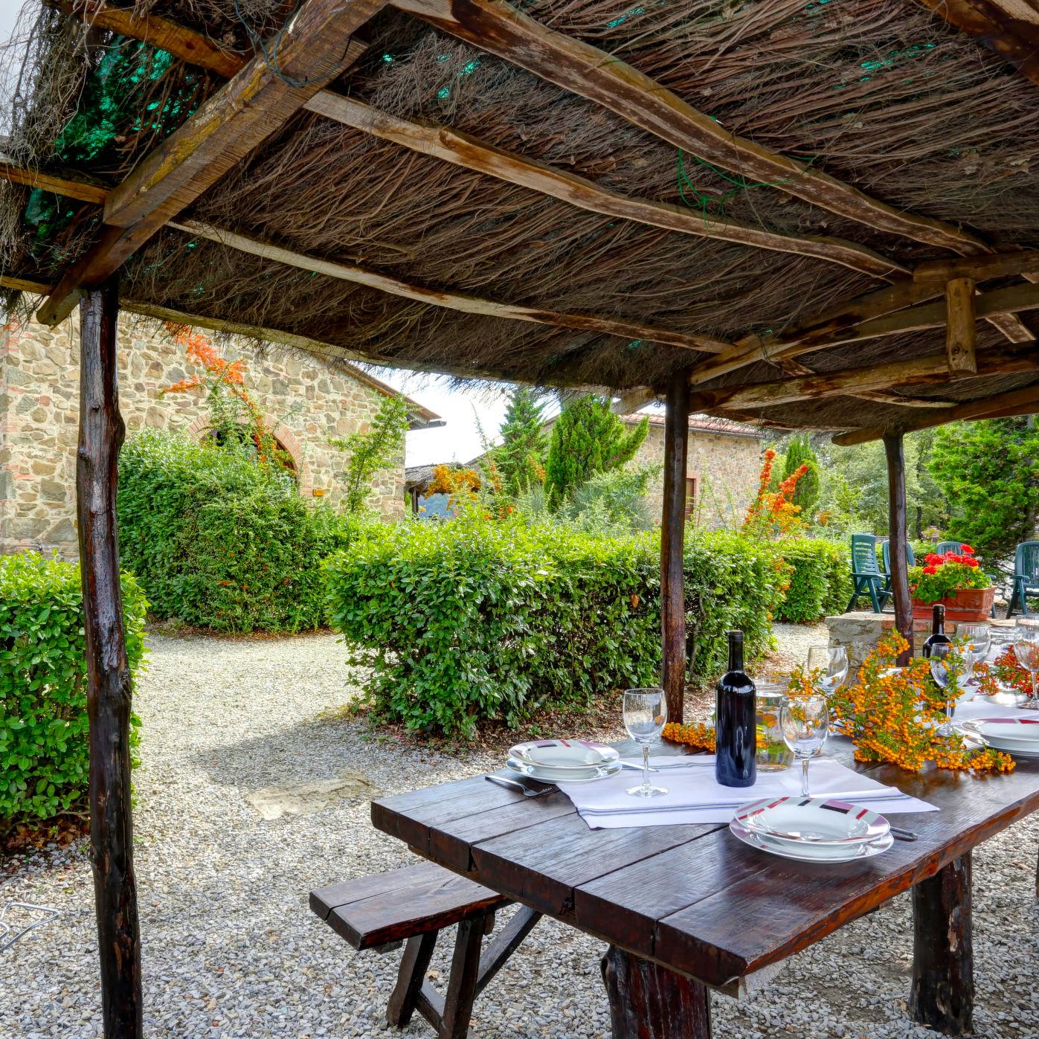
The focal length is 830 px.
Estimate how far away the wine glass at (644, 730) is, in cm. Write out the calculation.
Edges: (643, 688), (645, 797)
Actual size: about 23.8 cm
Size in pixels = sqrt((645 - 643)^2 + (797 - 688)^2) = 109 px
Distance = focal length * actual size / size in pixels = 830 * 23.8 / 109 = 181.2 cm
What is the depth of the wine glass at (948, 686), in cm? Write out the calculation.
Edges: (937, 641), (949, 725)
Actual size: about 22.9 cm
Size in pixels = sqrt((949 - 937)^2 + (725 - 641)^2) = 85 px
Distance = focal length * actual size / size in pixels = 830 * 22.9 / 85 = 223.6 cm
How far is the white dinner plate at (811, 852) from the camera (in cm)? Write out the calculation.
Edges: (729, 829), (894, 841)
Actual size: about 28.7 cm
Size in pixels = sqrt((894 - 729)^2 + (841 - 829)^2) = 165 px
Distance = focal length * actual size / size in pixels = 830 * 28.7 / 165 = 144.4 cm
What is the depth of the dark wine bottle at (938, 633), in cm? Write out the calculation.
Edges: (937, 602), (936, 658)
Actual size: about 18.7 cm
Size in pixels = sqrt((937 - 936)^2 + (658 - 602)^2) = 56 px
Distance = focal length * actual size / size in pixels = 830 * 18.7 / 56 = 277.2 cm
